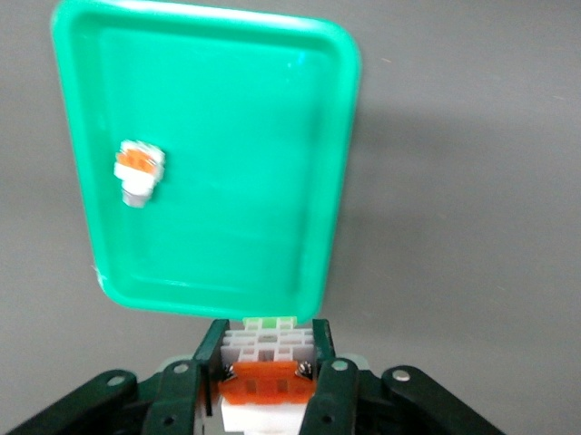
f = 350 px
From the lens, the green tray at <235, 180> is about 38.2 centimeters away.
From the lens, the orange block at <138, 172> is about 35.2 centimeters away.
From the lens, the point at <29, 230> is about 42.3 centimeters away.
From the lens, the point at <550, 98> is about 32.8 centimeters away.
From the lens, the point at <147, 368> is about 52.5 centimeters away.
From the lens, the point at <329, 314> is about 46.0 centimeters away.
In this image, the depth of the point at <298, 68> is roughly 32.8 centimeters.
